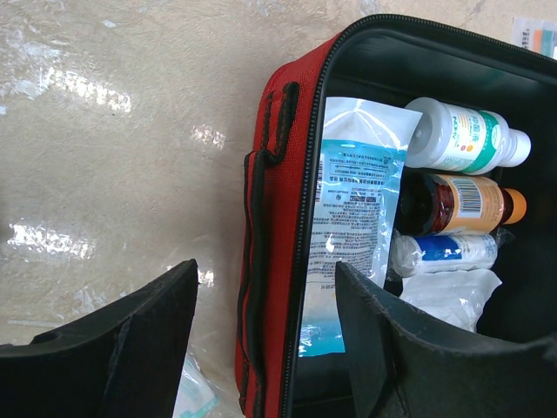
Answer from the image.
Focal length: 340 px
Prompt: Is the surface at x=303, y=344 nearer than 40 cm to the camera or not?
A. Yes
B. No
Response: A.

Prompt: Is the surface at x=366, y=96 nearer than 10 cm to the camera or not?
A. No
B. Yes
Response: A.

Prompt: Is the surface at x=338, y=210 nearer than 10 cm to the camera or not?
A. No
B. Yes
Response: A.

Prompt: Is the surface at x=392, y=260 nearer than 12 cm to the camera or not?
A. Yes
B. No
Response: B.

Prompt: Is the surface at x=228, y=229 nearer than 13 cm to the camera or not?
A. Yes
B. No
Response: B.

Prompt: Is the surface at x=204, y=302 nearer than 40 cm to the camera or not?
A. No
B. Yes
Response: B.

